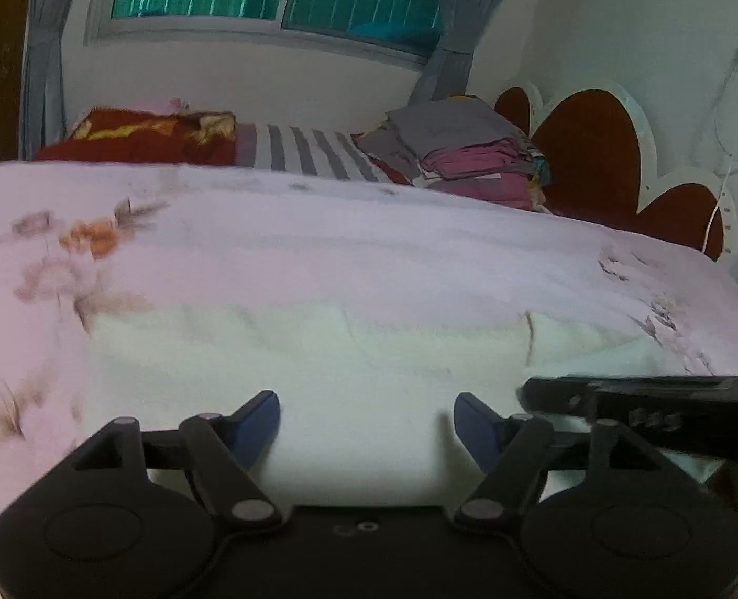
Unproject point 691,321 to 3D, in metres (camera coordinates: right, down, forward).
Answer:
(0.427, 0.026, 0.385)

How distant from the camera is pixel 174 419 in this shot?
5.58 inches

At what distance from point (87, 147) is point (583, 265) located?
114.8 centimetres

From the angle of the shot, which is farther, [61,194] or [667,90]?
[667,90]

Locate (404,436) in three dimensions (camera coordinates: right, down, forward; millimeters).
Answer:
(16, 62, 168)

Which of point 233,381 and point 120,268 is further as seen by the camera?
point 120,268

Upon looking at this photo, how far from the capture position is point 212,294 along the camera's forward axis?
211 millimetres

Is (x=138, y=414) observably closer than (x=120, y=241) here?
Yes

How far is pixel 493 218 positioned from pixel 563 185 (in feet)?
3.775

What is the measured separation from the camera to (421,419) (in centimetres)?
17.9

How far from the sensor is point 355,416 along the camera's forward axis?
0.170m

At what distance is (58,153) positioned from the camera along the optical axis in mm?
754

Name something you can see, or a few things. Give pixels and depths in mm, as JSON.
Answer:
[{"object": "folded blanket", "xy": [152, 134], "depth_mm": 914}, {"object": "small garment", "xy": [356, 348], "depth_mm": 207}, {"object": "striped sheet", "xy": [304, 153], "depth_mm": 1320}, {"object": "headboard", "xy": [597, 156], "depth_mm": 1170}, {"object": "bed", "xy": [325, 244], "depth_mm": 287}]

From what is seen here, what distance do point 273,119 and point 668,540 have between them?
1804 mm

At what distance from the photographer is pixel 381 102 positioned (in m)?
1.648

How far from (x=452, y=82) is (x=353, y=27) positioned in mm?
532

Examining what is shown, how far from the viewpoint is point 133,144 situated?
2.784 ft

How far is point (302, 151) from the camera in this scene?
4.318 ft
